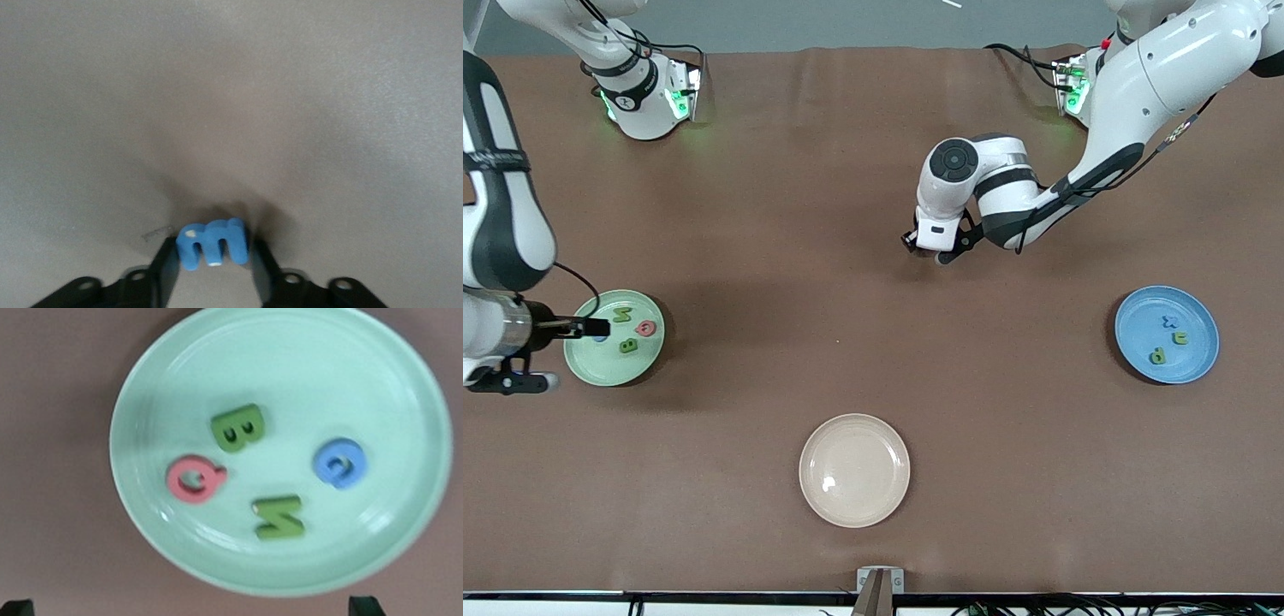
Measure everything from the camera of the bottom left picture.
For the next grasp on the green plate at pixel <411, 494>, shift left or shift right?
Pretty sure it's right.
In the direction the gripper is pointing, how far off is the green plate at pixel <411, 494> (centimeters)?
Close to 16.0 centimeters.
